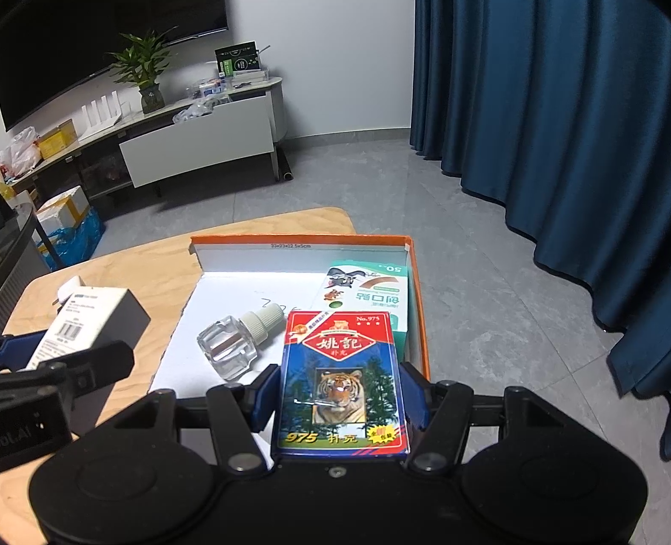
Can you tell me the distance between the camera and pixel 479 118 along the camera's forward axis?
1.051 meters

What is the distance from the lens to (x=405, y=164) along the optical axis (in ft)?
4.996

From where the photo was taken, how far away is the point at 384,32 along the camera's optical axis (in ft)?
4.382

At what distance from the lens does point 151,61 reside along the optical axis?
3.189ft

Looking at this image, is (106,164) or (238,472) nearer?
(238,472)

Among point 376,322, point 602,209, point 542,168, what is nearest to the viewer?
point 376,322

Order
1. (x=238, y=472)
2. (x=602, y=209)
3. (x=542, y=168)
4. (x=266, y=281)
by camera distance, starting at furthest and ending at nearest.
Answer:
(x=542, y=168), (x=602, y=209), (x=266, y=281), (x=238, y=472)

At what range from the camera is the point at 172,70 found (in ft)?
3.903

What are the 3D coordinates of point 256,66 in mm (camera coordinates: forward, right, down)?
(1267, -379, -1000)

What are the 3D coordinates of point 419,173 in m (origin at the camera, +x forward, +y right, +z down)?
(1.438, 0.398, -0.477)

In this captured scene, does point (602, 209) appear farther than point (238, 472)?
Yes

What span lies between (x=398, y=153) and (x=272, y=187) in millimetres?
721

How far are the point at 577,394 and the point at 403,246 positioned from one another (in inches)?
27.08

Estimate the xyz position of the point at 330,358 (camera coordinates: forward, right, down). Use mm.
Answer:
(128, -2, 35)

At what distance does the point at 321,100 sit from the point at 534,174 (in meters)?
1.167

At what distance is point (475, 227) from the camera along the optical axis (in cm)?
109.3

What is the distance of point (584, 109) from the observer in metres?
0.602

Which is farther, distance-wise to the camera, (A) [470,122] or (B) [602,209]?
(A) [470,122]

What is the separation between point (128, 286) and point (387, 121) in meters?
1.747

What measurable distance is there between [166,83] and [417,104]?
1.303 meters

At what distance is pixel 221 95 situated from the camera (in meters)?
1.077

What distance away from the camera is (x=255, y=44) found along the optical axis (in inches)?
49.31

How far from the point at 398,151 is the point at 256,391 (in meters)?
1.733
